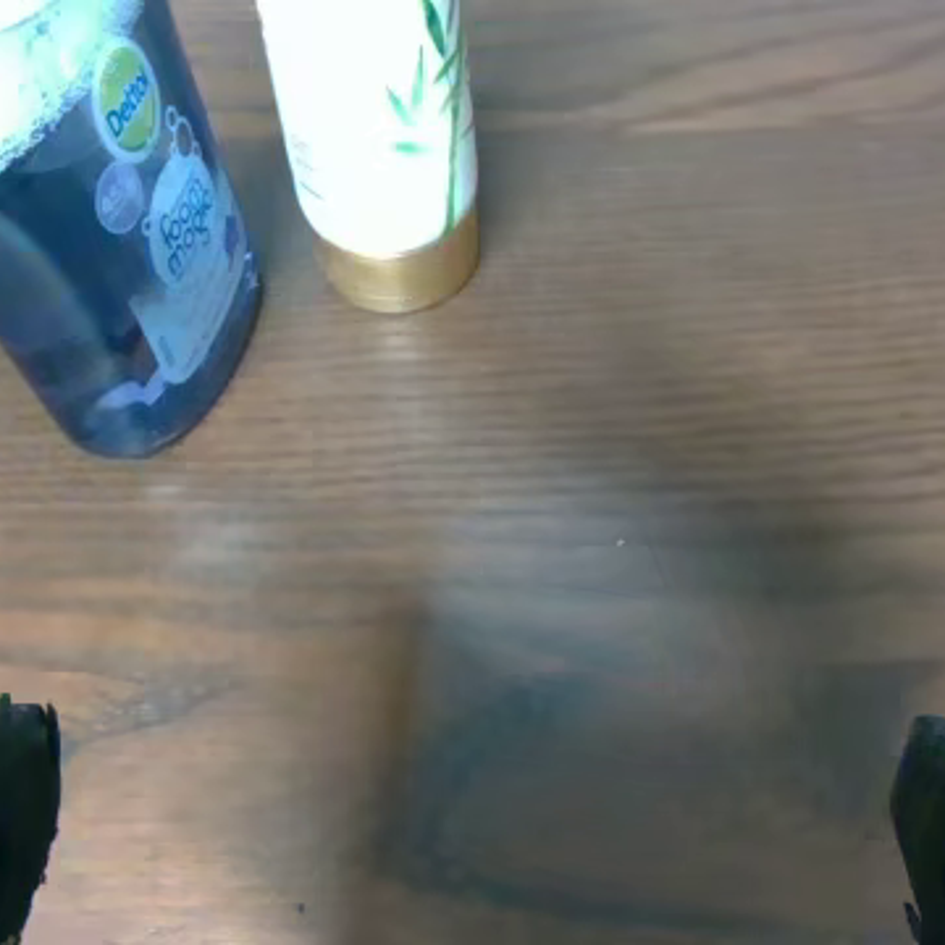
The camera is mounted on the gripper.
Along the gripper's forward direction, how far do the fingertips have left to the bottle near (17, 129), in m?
Roughly 0.090 meters
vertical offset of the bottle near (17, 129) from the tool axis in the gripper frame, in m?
Up 0.064 meters
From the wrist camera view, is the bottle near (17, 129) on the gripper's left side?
Yes
